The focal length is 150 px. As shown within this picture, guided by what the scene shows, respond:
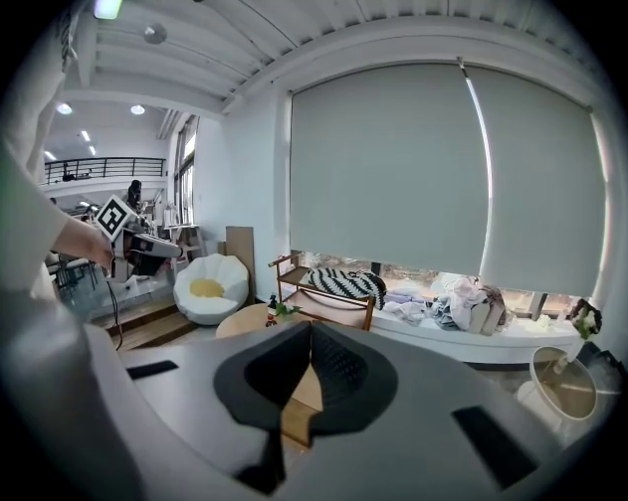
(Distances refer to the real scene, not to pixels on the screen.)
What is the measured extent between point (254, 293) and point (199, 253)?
109.2 centimetres

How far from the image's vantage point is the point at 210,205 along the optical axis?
209.4cm

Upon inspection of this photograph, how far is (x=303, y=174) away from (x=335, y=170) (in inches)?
13.72

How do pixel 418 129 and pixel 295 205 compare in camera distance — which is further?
pixel 295 205

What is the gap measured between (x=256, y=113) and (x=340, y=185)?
133.0cm

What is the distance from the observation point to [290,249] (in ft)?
5.373

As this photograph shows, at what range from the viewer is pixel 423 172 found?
868 mm

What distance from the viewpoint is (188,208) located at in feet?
11.176

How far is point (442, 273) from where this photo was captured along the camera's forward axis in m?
1.147

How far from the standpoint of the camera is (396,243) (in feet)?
3.521

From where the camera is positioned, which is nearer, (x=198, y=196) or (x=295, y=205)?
(x=295, y=205)

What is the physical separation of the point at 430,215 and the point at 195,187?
11.786 feet

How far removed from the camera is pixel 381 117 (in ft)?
2.974

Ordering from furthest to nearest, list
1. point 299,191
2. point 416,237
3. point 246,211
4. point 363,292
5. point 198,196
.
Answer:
point 198,196 → point 246,211 → point 299,191 → point 416,237 → point 363,292

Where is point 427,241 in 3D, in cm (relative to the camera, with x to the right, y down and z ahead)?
(82.8, -6.9, 94.9)

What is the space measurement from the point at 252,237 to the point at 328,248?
2.861 ft

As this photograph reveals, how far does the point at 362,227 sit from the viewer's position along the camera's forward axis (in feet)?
3.903

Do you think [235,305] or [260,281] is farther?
[260,281]

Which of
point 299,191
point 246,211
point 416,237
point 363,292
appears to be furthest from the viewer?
point 246,211

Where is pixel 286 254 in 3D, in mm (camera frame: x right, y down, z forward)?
(-304, 49, 1627)

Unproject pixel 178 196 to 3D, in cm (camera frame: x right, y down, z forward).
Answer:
(-456.3, -182.5, 392.4)

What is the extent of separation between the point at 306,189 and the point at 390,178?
2.514 feet

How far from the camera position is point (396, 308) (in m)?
1.048
